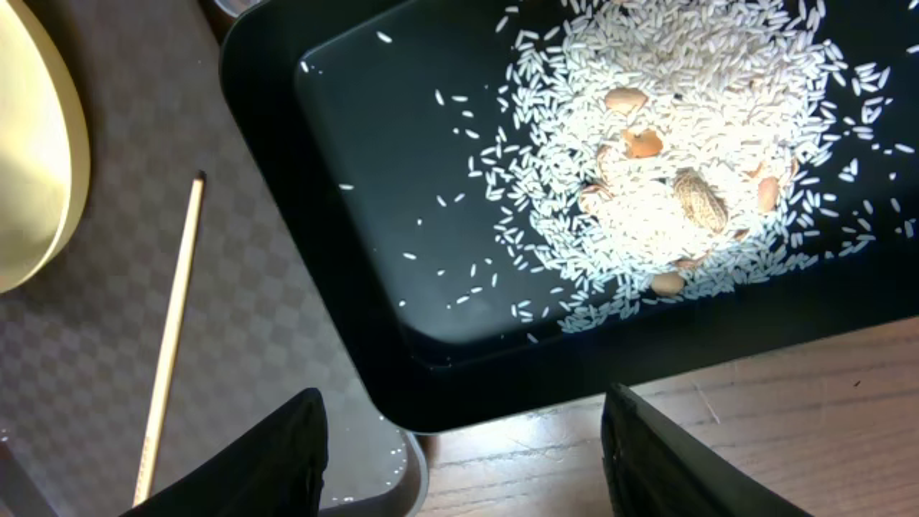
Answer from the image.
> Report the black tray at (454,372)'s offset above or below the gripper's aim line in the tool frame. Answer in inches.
3.3 inches down
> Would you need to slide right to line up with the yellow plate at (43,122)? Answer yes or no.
No
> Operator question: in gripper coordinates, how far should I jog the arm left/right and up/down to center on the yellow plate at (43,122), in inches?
8.5 inches to the left, 1.4 inches up
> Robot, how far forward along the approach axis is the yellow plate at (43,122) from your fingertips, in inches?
Approx. 6.8 inches
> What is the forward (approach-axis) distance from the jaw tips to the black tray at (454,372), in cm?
Approx. 12.2 centimeters
